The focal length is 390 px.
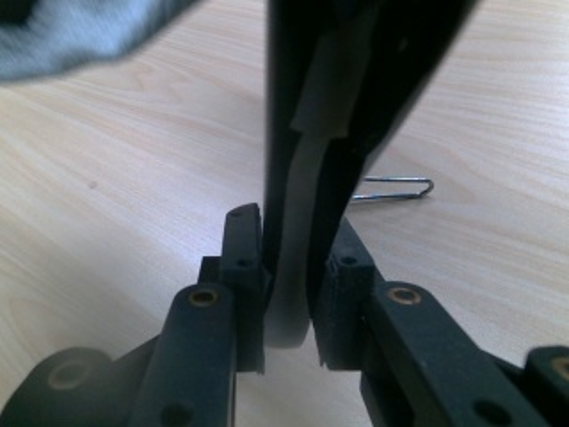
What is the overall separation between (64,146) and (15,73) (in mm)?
201

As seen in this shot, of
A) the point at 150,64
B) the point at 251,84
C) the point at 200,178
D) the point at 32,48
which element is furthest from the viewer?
the point at 150,64

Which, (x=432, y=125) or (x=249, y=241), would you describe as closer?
(x=249, y=241)

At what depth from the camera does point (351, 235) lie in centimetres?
8.8

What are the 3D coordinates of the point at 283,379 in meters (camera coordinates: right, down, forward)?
(-0.001, 0.071, 0.165)

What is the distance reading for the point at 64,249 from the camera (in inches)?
8.51

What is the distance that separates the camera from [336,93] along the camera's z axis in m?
0.051

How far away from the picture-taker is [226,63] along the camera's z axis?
0.967 feet

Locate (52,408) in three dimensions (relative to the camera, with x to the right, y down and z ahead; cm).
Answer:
(-3.1, 2.6, 4.8)

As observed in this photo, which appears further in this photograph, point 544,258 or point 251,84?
point 251,84

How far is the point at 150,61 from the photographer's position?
312mm

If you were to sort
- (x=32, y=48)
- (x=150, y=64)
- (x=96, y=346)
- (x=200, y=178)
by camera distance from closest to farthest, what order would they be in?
(x=32, y=48) < (x=96, y=346) < (x=200, y=178) < (x=150, y=64)

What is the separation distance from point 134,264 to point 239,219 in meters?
0.128

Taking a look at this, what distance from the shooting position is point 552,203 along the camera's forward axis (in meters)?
0.199

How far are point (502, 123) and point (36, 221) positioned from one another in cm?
28.6

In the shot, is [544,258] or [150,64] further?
[150,64]

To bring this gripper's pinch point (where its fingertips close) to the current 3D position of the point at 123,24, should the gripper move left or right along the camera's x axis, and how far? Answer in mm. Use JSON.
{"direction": "left", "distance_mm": 32}

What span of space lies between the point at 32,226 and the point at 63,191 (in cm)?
3.0

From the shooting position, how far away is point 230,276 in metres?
0.076

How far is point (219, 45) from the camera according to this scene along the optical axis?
310 millimetres

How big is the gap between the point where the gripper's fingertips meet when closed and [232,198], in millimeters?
114

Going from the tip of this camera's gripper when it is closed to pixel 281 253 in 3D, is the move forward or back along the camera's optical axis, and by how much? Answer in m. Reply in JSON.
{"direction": "back", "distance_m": 0.036}

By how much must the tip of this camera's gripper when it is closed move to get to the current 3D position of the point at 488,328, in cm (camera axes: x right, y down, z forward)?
(8.6, 4.2, 5.7)

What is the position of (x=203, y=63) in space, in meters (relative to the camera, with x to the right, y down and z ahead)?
(-0.064, -0.119, 0.299)

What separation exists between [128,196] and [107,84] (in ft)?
0.416

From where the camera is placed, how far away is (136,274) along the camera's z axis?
202 mm
